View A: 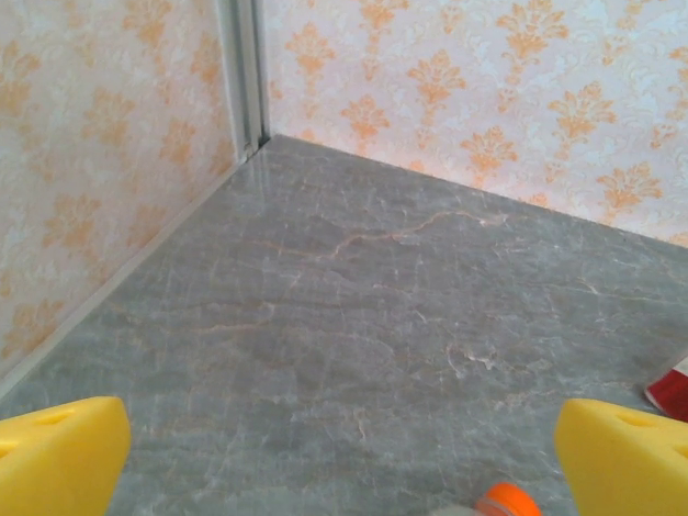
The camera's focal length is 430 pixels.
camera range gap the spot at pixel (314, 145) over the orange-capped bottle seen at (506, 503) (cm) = 29.2
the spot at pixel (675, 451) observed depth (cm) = 6.9
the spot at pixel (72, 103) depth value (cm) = 32.3
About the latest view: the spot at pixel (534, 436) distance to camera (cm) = 28.9
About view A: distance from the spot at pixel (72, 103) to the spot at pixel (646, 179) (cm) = 51.5
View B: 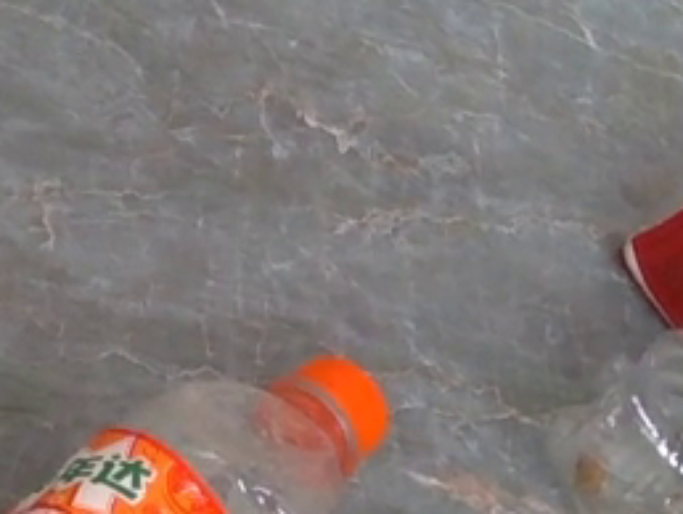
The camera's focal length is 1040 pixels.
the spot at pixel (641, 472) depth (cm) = 31.0
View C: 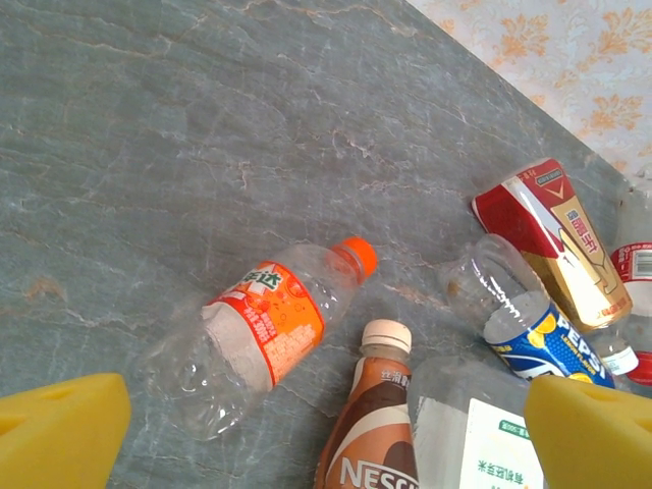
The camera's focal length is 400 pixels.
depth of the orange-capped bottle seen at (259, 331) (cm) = 19.9
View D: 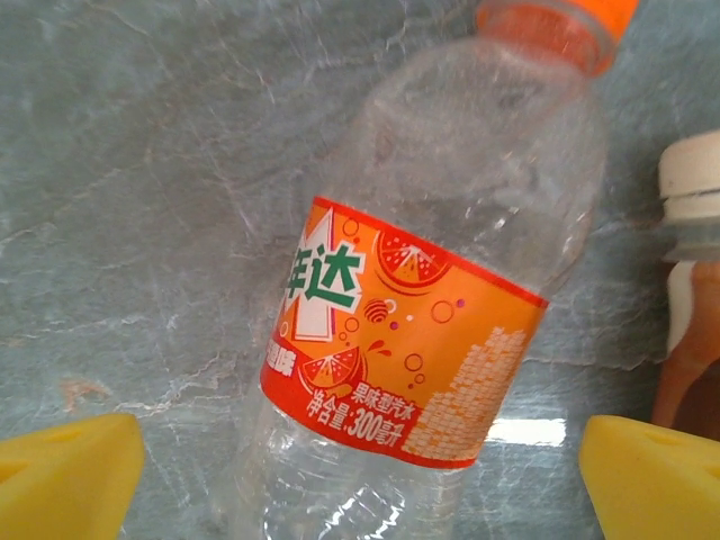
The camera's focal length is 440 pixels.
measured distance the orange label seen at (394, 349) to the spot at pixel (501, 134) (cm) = 4.4
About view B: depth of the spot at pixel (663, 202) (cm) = 41.8
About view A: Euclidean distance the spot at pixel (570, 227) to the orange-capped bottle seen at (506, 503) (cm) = 30.3
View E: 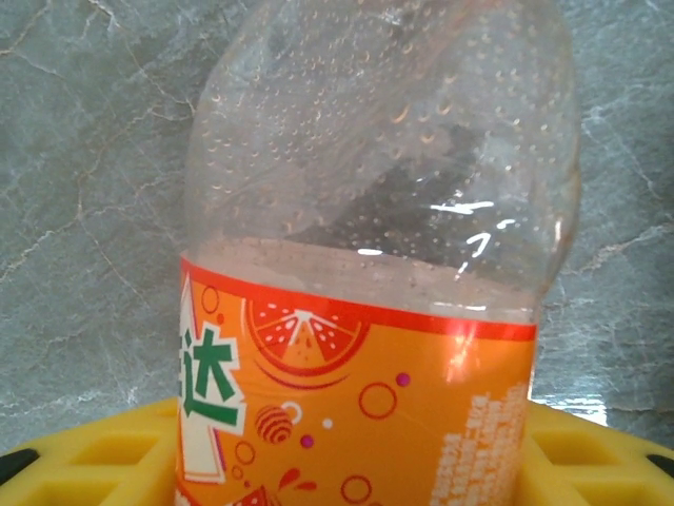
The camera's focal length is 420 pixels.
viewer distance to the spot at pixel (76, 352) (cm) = 11.8
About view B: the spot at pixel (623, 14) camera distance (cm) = 45.9
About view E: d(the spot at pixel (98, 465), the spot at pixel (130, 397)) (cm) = 6.5
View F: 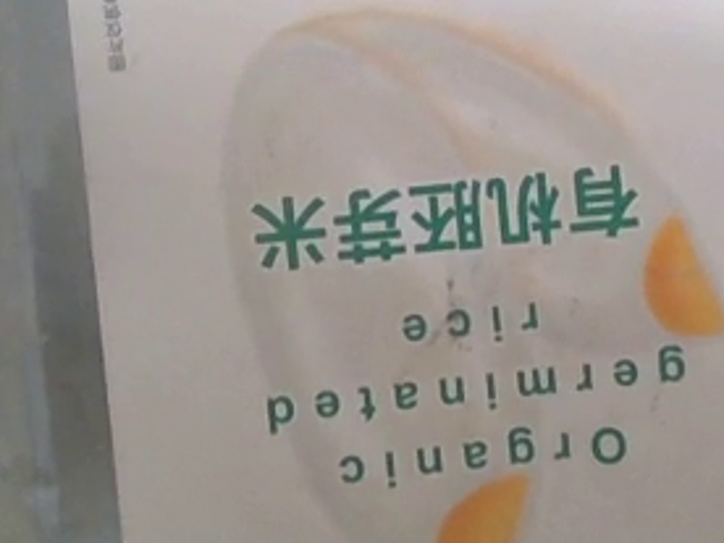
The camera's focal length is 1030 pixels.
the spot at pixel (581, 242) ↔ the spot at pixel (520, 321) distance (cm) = 0.8
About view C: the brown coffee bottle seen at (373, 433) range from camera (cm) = 21.4
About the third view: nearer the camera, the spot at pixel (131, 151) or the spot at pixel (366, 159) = spot at pixel (131, 151)
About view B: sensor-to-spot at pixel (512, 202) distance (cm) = 38.2
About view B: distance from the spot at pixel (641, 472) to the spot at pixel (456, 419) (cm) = 5.5
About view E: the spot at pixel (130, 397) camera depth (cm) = 11.8
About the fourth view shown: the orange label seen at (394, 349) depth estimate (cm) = 8.2
